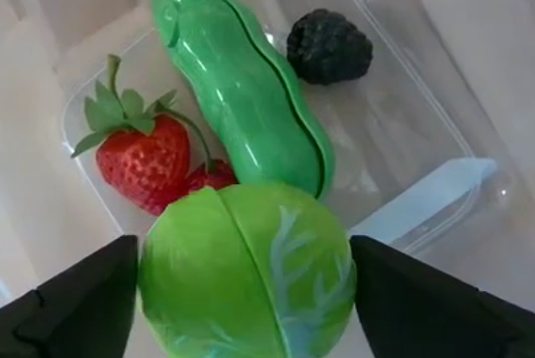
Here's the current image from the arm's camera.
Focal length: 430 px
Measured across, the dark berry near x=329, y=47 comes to 0.03 m.
